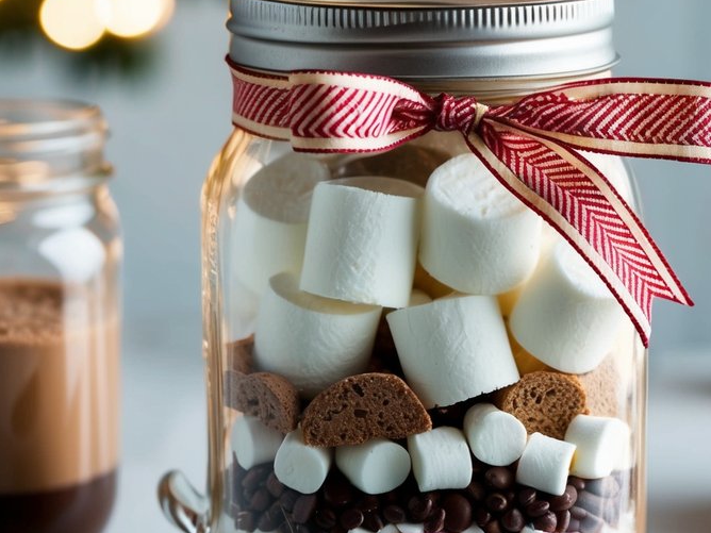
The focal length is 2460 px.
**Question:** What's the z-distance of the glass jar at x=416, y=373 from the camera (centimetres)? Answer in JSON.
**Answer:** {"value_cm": 54.5}

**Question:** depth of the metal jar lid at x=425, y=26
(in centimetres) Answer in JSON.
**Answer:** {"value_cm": 54.3}

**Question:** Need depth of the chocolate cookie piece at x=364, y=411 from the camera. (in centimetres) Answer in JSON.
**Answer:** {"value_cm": 54.4}

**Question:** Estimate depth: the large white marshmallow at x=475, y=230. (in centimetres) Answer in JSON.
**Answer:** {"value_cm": 54.2}

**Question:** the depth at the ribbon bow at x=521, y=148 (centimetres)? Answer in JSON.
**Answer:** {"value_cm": 55.1}

